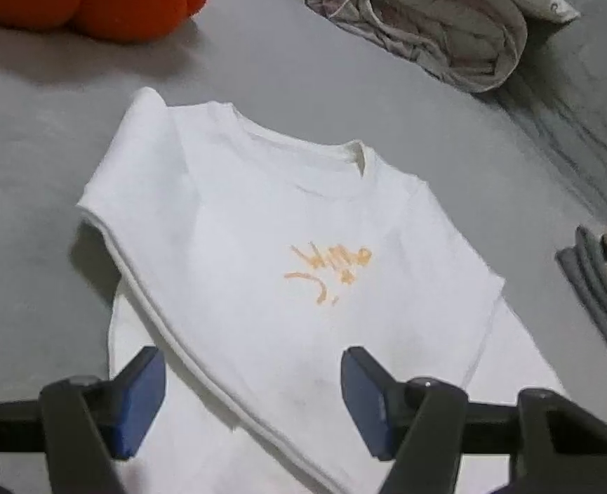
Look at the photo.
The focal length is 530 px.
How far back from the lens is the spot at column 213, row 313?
Roughly 26.4 centimeters

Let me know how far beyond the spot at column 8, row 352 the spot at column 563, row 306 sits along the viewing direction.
Roughly 34.0 centimeters

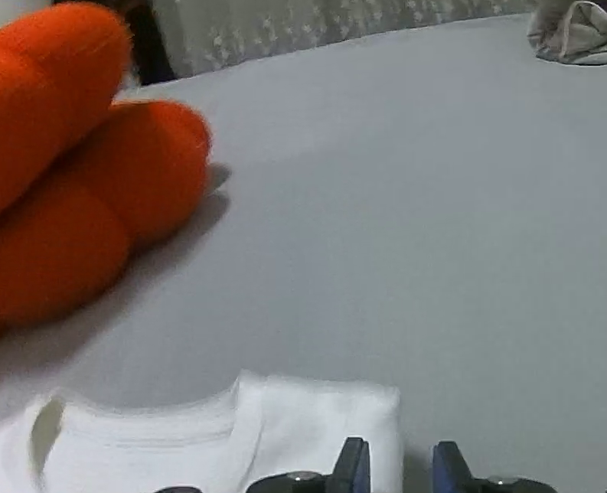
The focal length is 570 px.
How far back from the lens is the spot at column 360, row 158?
Roughly 52.7 centimeters

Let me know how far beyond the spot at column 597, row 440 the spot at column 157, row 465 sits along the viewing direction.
Roughly 6.2 centimeters

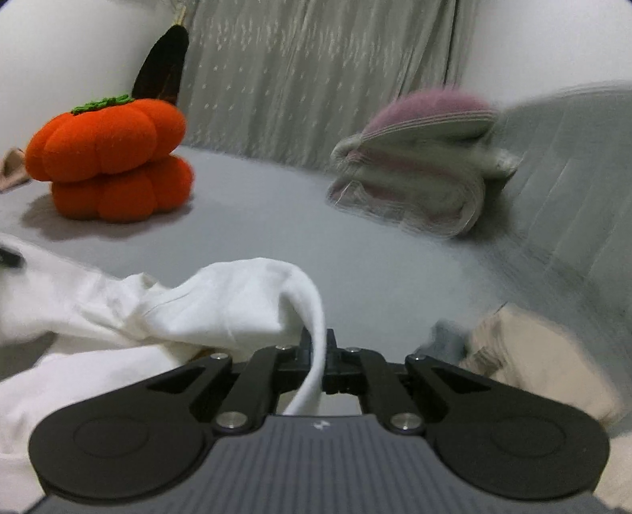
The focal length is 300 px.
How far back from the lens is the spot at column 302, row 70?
Roughly 213.6 centimeters

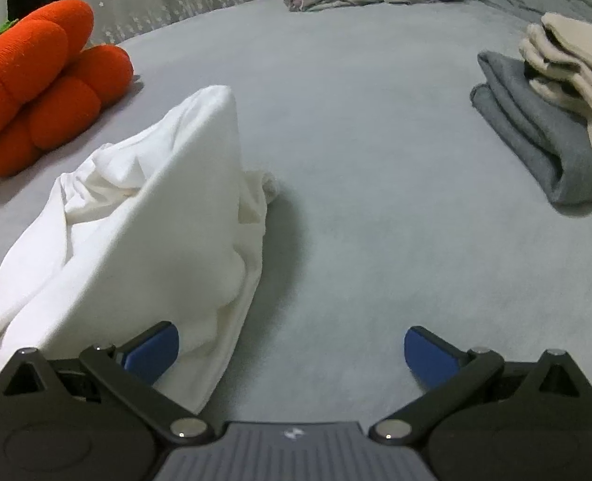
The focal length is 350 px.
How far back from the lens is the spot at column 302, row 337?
Roughly 17.2 centimeters

